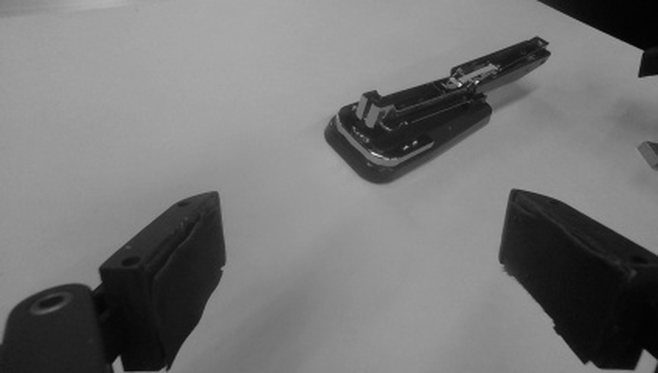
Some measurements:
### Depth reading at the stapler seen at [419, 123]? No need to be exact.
About 0.22 metres from the camera.

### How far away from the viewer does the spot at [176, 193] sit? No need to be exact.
0.17 metres.

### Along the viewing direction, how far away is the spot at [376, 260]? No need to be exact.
Roughly 0.17 metres.

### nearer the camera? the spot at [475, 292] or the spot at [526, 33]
It's the spot at [475, 292].

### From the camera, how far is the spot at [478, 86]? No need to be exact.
0.24 metres or so.

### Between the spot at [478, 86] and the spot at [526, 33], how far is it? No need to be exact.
Close to 0.23 metres.

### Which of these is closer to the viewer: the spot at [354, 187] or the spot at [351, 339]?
The spot at [351, 339], by the look of it.

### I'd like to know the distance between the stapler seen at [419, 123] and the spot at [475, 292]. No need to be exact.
About 0.11 metres, straight-line.

